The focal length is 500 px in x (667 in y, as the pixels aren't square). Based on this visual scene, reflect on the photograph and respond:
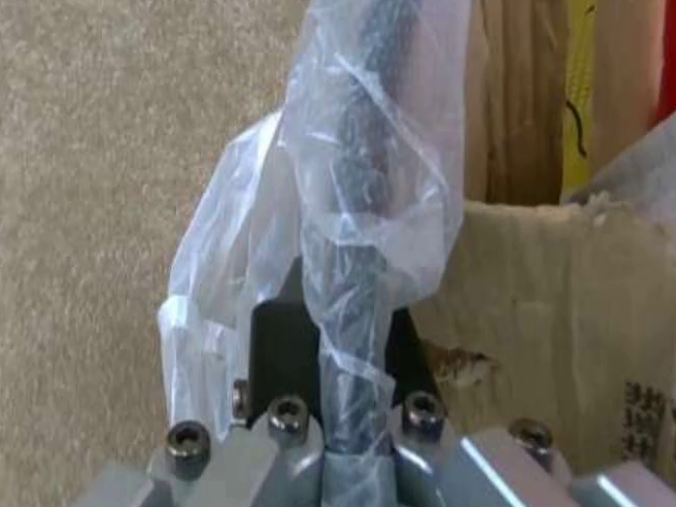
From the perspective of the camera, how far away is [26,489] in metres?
0.280

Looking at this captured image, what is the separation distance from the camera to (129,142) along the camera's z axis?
376mm

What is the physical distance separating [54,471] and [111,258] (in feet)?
0.375

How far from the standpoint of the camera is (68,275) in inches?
12.98

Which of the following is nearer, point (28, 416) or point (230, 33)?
point (28, 416)

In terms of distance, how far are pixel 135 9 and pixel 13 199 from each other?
16.2 centimetres

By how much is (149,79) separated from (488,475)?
38.6 cm

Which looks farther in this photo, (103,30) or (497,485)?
(103,30)

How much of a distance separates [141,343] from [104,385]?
32mm

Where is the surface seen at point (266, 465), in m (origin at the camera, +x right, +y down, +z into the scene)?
(-0.012, 0.026, 0.081)

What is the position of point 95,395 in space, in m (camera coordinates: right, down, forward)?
(-0.159, 0.069, 0.309)

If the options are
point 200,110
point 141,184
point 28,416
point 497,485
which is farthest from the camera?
point 200,110

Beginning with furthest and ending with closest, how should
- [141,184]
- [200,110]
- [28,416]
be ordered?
[200,110] → [141,184] → [28,416]

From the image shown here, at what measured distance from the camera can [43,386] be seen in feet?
0.990

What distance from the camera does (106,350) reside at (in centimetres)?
32.0

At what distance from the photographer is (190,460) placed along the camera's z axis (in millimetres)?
87

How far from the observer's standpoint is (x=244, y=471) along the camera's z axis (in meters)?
0.079

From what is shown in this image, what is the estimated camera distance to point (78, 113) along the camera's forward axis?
372 mm

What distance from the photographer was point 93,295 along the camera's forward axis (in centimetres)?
33.0

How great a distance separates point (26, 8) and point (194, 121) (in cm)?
15.8

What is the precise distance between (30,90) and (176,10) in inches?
5.16

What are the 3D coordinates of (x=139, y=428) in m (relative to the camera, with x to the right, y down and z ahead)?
(-0.129, 0.085, 0.310)

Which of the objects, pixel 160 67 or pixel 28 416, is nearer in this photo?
pixel 28 416
